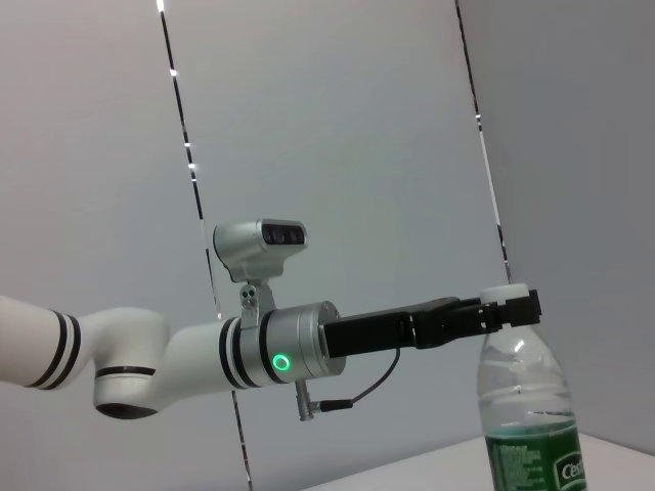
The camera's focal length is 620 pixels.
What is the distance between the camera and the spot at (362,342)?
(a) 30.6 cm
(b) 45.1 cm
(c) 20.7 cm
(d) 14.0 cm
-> (b) 45.1 cm
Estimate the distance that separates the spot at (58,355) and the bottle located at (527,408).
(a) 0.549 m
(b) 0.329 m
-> (b) 0.329 m
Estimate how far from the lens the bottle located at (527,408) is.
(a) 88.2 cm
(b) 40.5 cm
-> (b) 40.5 cm
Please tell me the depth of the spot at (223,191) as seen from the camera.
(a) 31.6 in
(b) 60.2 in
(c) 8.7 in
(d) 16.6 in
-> (a) 31.6 in
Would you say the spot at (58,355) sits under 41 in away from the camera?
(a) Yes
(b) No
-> (a) Yes
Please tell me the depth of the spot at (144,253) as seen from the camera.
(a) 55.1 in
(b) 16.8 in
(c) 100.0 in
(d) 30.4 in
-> (d) 30.4 in
